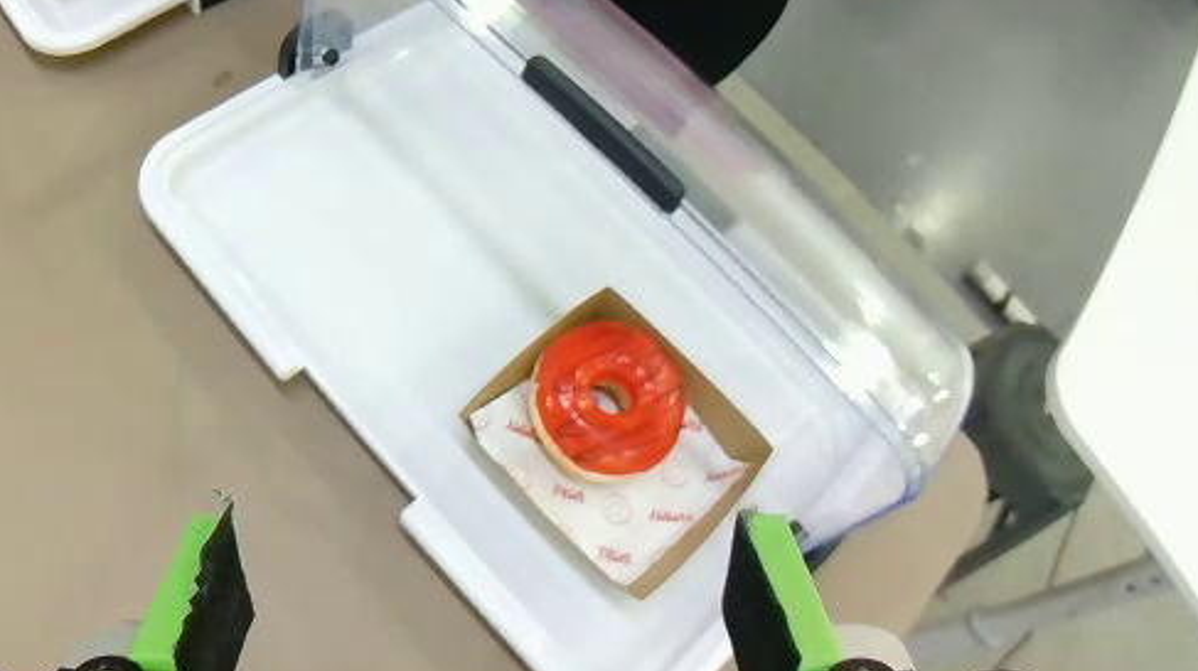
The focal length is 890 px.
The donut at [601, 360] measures 9cm across.
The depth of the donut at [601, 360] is 50cm.
